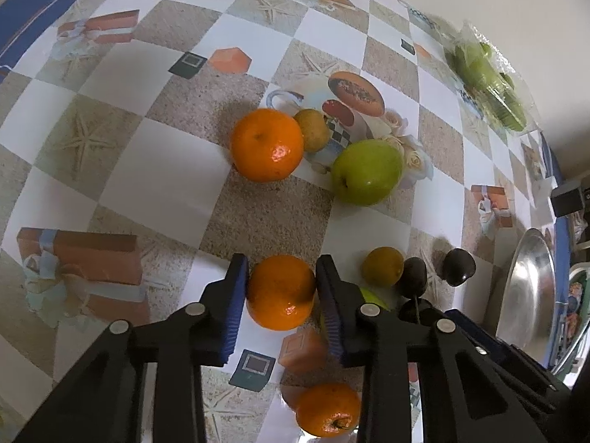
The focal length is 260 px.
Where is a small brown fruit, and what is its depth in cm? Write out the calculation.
Position in the image: (315, 129)
Opposite edges: (306, 109), (320, 149)
Span in the image = sqrt((320 - 306)**2 + (149 - 109)**2) = 42 px
Physical span ~ 2.6 cm
Distance from the camera = focal length * physical span / span in the image = 260 * 2.6 / 42 = 16.1 cm
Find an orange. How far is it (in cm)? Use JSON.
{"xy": [281, 292], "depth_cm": 10.5}
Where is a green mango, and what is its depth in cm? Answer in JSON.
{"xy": [367, 173], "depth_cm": 13.4}
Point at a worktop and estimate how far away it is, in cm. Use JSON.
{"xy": [157, 166], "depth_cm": 13.8}
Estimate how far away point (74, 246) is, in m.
0.111
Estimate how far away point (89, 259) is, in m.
0.112
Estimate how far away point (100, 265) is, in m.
0.113
